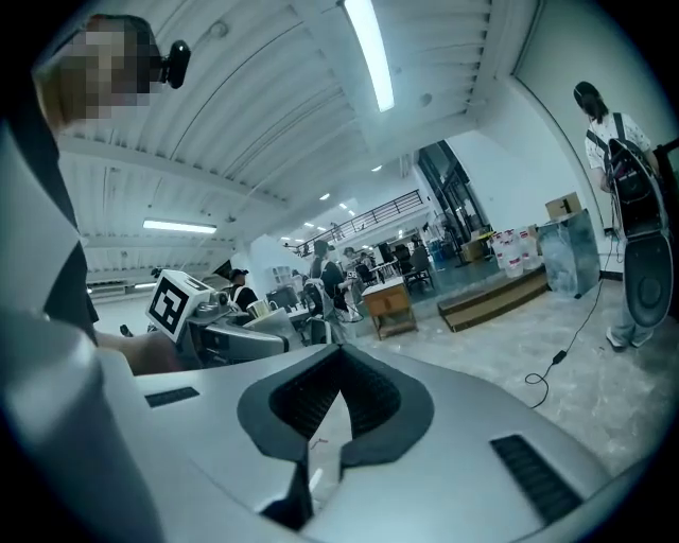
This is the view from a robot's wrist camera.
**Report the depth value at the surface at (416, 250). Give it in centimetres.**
269 cm

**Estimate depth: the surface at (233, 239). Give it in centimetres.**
356 cm

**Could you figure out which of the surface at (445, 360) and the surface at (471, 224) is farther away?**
the surface at (471, 224)

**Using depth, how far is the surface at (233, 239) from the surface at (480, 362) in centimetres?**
488 cm

